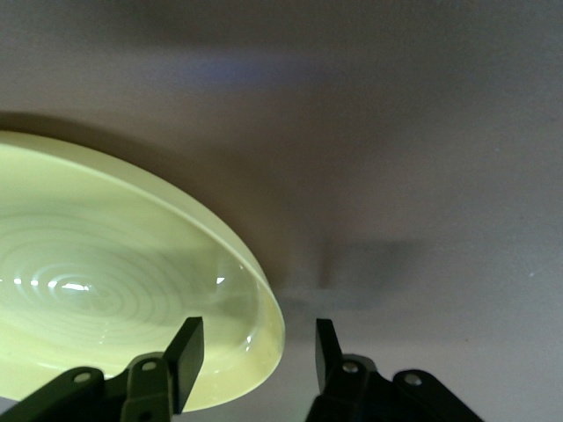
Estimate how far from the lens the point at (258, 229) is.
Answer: 13.1 cm
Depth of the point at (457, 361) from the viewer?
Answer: 19.7 cm
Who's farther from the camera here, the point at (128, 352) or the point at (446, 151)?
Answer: the point at (128, 352)
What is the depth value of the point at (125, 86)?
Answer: 9.5 cm
